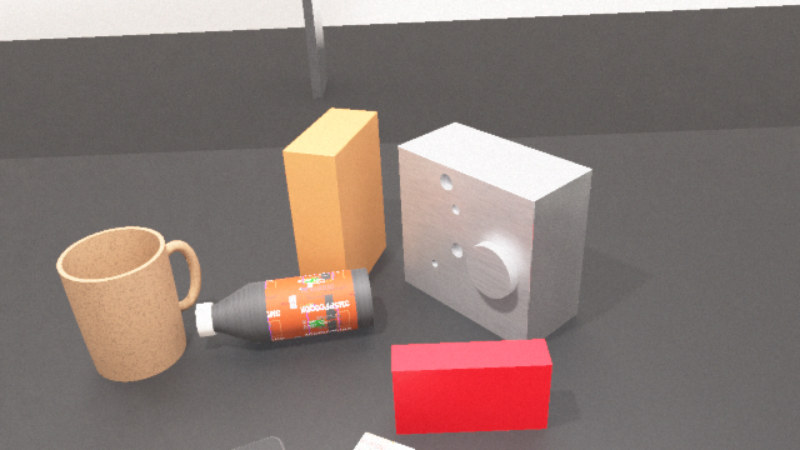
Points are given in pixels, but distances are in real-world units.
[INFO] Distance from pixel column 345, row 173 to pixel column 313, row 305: 12.5 cm
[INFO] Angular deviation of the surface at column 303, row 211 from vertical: 0 deg
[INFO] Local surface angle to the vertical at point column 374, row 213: 0 deg
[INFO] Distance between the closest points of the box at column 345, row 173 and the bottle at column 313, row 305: 0.4 cm
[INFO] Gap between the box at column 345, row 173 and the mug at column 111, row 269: 9.2 cm
